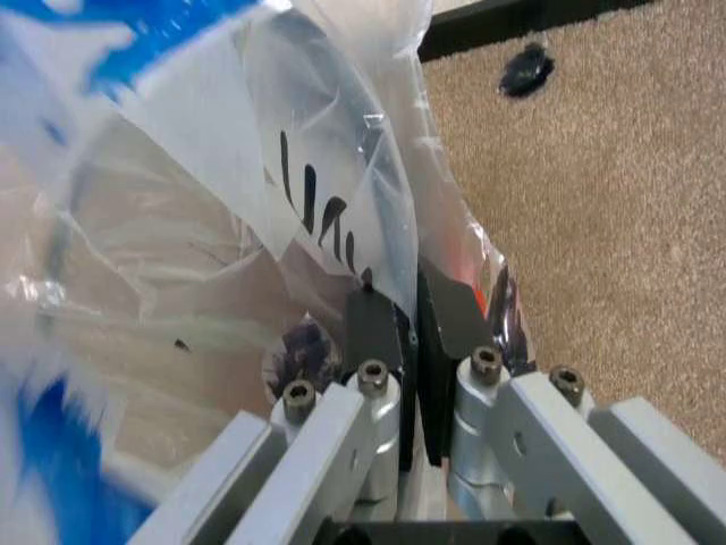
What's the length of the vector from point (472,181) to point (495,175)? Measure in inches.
The direct distance between point (472,181) and point (495,175) works out to 1.0 inches.

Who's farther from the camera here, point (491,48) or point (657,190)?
Comparing point (491,48) with point (657,190), the object at greater depth is point (491,48).

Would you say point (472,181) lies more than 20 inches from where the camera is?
No

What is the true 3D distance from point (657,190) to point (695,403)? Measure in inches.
A string stretched from point (657,190) to point (695,403) would measure 5.9 inches.

